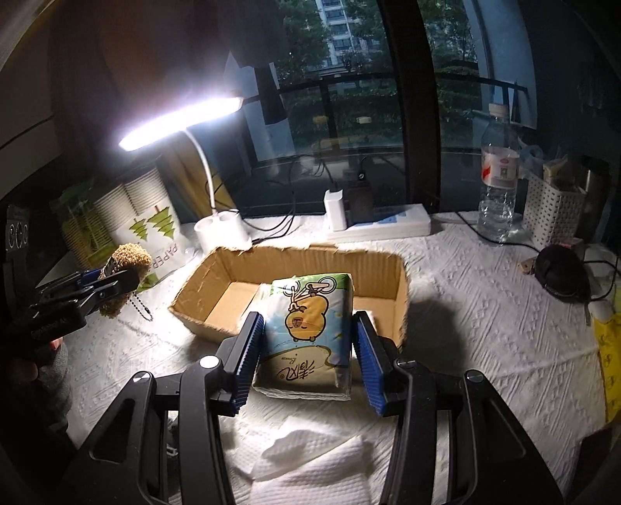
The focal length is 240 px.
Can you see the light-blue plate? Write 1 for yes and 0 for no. 0
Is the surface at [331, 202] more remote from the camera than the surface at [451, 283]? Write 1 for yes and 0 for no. 1
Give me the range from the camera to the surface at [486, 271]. 27 cm
